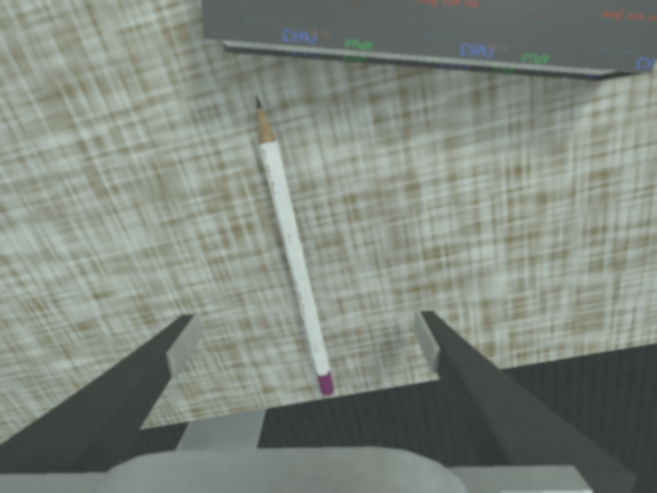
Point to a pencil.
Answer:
(293, 249)

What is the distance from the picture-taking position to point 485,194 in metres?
0.132

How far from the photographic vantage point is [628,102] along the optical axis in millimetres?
119

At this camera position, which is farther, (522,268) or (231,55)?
(522,268)

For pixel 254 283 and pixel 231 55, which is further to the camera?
pixel 254 283

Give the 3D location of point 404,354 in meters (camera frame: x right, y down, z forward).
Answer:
(0.038, 0.055, 0.161)

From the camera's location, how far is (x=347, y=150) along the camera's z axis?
0.415 ft

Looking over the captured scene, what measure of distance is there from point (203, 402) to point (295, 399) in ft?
0.167

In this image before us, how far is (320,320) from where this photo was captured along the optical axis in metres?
0.155

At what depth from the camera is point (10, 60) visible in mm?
118

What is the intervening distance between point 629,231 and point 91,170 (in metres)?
0.227

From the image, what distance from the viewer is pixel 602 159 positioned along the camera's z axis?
0.126 metres

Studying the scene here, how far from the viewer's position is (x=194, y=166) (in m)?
0.130

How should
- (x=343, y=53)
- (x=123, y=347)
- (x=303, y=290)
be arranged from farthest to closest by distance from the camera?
(x=123, y=347) → (x=303, y=290) → (x=343, y=53)

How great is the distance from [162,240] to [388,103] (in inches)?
4.37

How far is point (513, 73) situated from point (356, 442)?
55.93 inches

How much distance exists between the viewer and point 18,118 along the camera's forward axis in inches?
4.91

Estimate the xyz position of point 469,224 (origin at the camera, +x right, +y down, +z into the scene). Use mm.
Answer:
(60, -10, 136)
